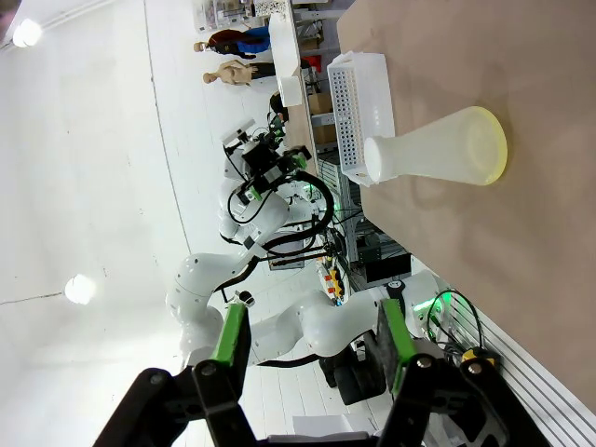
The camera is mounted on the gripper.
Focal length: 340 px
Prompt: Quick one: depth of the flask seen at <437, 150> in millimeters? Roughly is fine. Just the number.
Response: 329

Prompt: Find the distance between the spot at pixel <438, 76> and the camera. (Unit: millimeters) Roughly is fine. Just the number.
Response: 461

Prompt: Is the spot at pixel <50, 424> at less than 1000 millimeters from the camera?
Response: No

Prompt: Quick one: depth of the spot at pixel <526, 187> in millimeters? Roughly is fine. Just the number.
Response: 336

